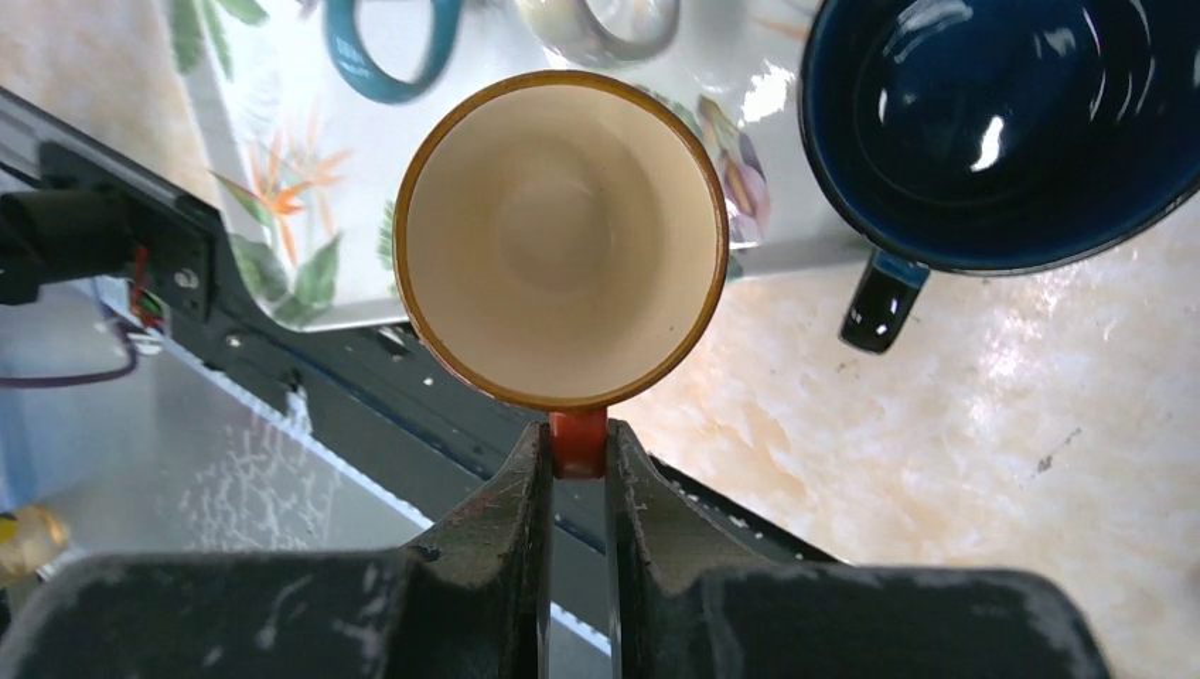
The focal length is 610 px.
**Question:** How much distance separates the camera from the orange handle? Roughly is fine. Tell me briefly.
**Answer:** 5 inches from the camera.

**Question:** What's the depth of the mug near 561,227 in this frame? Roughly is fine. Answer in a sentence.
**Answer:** It's 5 inches away.

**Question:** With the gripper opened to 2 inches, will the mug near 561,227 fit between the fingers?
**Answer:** no

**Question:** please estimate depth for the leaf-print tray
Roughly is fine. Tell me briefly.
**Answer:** 14 inches, roughly.

